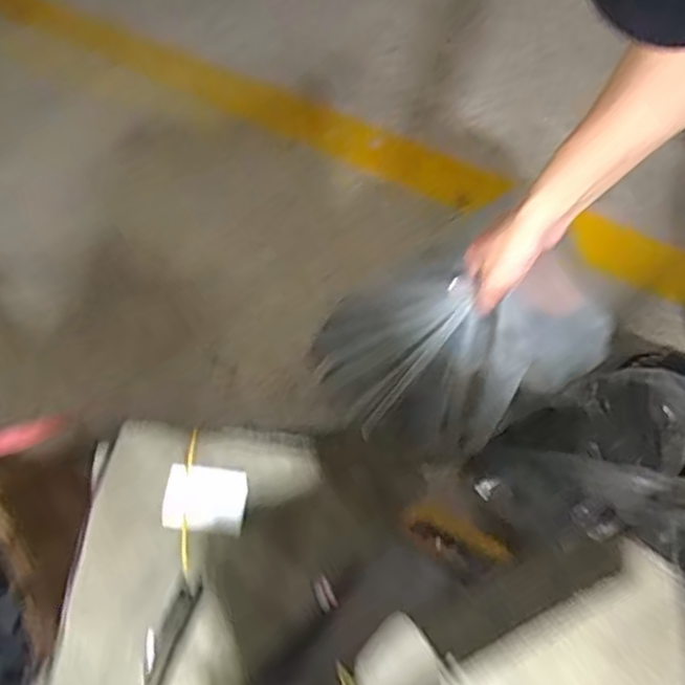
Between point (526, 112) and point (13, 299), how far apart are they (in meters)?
1.195

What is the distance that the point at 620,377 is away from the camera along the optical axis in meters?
1.074

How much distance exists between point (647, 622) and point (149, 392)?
133.8 centimetres

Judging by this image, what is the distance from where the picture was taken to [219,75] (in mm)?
1716

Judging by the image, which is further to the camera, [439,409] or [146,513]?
[439,409]

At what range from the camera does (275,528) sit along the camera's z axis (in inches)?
13.32

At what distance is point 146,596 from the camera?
1.155 ft

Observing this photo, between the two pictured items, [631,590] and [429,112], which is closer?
[631,590]

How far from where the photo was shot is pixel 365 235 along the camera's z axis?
55.74 inches

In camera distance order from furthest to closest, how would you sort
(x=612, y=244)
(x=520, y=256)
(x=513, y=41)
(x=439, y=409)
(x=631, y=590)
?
(x=513, y=41) > (x=612, y=244) > (x=439, y=409) > (x=520, y=256) > (x=631, y=590)

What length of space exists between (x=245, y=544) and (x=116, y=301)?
3.709ft

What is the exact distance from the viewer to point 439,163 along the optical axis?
57.22 inches

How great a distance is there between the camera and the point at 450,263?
835 mm

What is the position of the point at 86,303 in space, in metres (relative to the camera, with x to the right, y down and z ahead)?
(-0.507, -0.078, 1.351)

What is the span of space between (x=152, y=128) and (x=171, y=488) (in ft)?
4.866

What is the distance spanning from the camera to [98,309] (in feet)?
4.460

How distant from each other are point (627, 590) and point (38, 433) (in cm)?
61.2

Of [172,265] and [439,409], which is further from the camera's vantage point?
[172,265]

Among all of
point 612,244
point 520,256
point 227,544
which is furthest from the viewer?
point 612,244

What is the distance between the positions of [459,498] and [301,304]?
0.552 metres

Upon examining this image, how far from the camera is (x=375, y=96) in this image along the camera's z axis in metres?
1.579

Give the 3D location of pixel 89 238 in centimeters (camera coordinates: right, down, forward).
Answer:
(-57.7, -23.8, 155.5)

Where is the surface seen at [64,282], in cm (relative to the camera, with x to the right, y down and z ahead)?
(-64.4, -13.9, 157.9)
